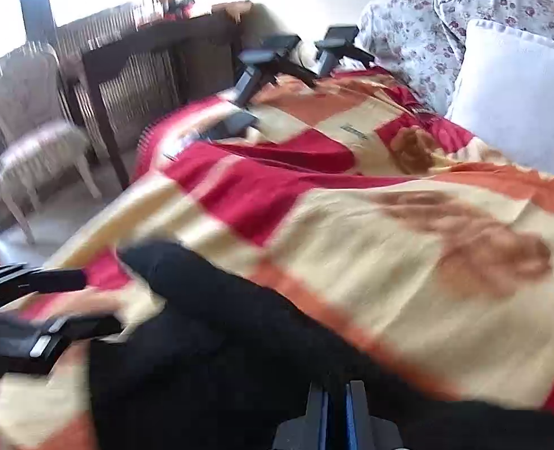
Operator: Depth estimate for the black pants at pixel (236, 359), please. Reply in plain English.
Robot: In camera coordinates, the black pants at pixel (236, 359) has a depth of 19.4 cm.
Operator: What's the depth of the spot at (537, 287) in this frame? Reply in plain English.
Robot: The camera is separated from the spot at (537, 287) by 18.1 cm.
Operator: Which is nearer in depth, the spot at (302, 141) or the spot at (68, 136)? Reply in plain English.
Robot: When the spot at (302, 141) and the spot at (68, 136) are compared by distance to the camera, the closer is the spot at (302, 141).
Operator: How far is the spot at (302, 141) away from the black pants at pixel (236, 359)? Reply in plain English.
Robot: As the crow flies, the spot at (302, 141) to the black pants at pixel (236, 359) is 44.3 cm.
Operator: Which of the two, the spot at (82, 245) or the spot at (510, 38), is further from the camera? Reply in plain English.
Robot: Seen from the camera, of the spot at (82, 245) and the spot at (510, 38) the further one is the spot at (510, 38).
